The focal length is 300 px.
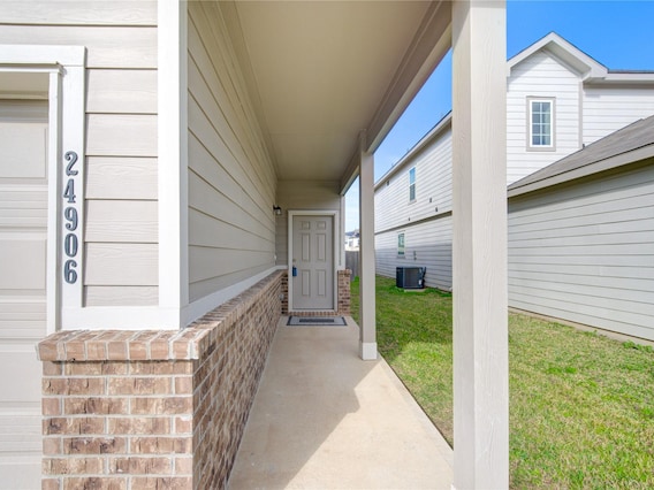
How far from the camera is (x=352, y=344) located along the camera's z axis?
13.5 ft

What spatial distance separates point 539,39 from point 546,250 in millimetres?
5124

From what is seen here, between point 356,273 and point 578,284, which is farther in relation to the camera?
point 356,273

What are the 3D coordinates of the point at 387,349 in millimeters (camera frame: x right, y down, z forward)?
(784, 1352, 3907)

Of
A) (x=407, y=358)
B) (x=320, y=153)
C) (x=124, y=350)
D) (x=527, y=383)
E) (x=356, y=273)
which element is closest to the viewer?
(x=124, y=350)

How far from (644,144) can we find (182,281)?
18.2 feet

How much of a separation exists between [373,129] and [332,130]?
21.8 inches

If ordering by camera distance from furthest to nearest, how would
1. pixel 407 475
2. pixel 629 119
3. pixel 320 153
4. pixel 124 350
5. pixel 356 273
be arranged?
pixel 356 273
pixel 629 119
pixel 320 153
pixel 407 475
pixel 124 350

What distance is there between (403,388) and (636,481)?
4.88ft

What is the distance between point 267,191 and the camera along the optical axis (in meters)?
4.43

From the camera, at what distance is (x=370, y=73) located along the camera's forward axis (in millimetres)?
2421

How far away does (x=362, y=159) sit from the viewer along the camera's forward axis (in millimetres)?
3664

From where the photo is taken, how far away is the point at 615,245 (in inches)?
172

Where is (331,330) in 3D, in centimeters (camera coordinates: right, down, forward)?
(6, 138, 484)

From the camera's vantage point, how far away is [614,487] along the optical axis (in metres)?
1.62

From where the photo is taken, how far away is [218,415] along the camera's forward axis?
148 centimetres

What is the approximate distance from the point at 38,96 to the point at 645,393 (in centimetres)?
463

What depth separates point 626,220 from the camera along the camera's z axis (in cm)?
421

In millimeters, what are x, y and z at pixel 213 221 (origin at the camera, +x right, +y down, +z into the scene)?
(-645, -134, 1705)

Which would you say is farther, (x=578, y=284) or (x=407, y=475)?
(x=578, y=284)

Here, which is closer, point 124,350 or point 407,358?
point 124,350

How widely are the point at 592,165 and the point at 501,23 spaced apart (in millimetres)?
4436

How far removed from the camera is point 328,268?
237 inches
